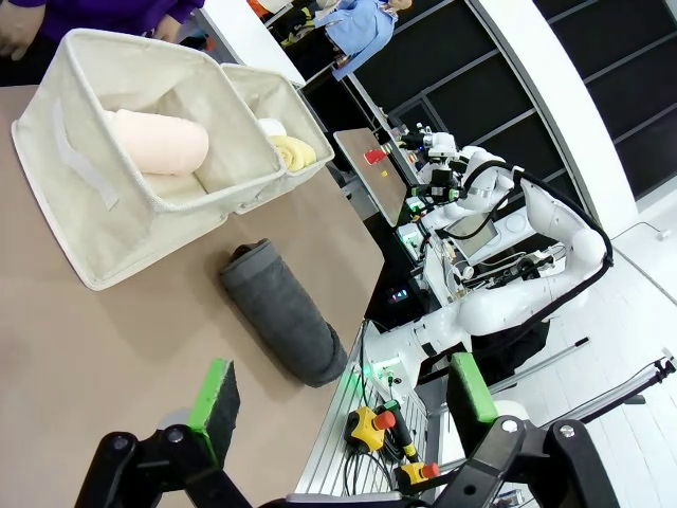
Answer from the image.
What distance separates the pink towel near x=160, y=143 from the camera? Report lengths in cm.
41.5 cm

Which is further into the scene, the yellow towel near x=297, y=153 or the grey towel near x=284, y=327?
The yellow towel

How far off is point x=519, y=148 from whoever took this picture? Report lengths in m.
4.109 m

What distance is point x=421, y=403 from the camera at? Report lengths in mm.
1216 mm

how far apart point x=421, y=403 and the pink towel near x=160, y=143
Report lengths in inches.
44.5 in

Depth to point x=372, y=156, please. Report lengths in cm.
218.7 cm

